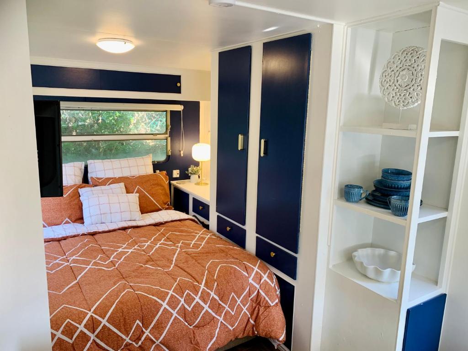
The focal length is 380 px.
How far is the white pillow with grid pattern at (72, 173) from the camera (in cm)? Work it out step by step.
Opposite edges: (73, 162), (73, 184)
Actual span ~ 20.7 cm
Span in pixels = 184 - 162 = 22 px
Depth = focal length * actual span / span in pixels = 380 * 20.7 / 22 = 357.5 cm
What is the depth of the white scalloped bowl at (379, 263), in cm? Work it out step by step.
Opposite edges: (351, 258), (400, 266)
Actual span ~ 28.0 cm
Span in pixels = sqrt((400 - 351)**2 + (266 - 258)**2) = 50 px
Depth = focal length * actual span / span in pixels = 380 * 28.0 / 50 = 212.8 cm
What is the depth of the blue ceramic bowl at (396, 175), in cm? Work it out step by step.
Opposite edges: (381, 173), (411, 176)
Actual span ~ 15.6 cm
Span in pixels = sqrt((411 - 381)**2 + (176 - 173)**2) = 30 px
Depth = focal length * actual span / span in pixels = 380 * 15.6 / 30 = 197.6 cm
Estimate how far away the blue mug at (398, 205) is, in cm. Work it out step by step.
Opposite edges: (399, 196), (399, 216)
Actual span ~ 9.6 cm
Span in pixels = 216 - 196 = 20 px
Depth = focal length * actual span / span in pixels = 380 * 9.6 / 20 = 182.4 cm
